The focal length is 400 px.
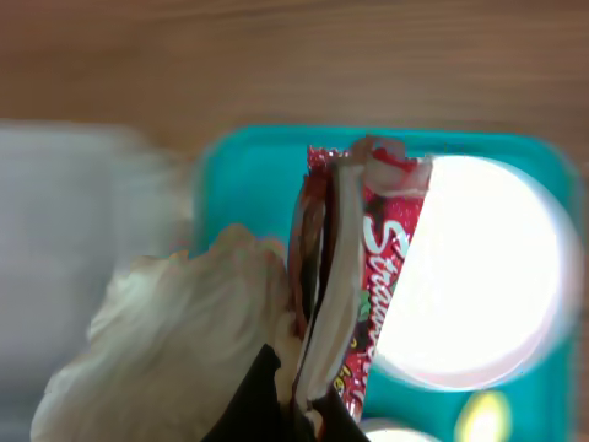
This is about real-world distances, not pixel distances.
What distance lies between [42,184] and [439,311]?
0.356m

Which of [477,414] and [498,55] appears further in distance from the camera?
[498,55]

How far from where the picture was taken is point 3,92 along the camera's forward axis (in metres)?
0.343

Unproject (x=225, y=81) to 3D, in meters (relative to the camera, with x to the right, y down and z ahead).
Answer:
(-0.060, -0.121, 0.346)

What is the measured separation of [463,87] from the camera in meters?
0.349

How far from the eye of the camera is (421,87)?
1.143ft

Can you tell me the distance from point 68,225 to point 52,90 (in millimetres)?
120

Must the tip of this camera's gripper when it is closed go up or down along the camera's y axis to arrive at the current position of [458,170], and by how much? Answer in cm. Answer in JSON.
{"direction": "up", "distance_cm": 7.6}

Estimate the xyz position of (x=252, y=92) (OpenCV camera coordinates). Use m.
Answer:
(-0.037, -0.111, 0.346)

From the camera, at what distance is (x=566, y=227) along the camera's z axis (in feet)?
1.114

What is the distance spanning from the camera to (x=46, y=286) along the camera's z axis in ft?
1.100

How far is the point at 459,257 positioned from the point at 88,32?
0.375 meters

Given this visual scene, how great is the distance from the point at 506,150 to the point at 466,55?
90mm

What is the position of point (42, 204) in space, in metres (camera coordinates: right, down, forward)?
(-0.218, -0.014, 0.338)

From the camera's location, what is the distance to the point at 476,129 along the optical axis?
347 millimetres

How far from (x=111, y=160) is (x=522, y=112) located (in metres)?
0.359

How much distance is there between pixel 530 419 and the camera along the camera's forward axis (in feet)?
1.100

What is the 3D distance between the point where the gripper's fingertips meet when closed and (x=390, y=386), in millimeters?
275

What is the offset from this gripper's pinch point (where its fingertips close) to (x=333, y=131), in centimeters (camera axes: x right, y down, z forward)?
(3.5, -10.9, 24.0)

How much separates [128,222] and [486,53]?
13.56 inches

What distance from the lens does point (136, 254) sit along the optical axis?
0.333 m

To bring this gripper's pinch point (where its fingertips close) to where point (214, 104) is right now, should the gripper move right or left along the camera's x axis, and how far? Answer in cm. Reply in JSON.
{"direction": "left", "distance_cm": 6.7}

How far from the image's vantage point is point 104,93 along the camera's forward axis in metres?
0.344
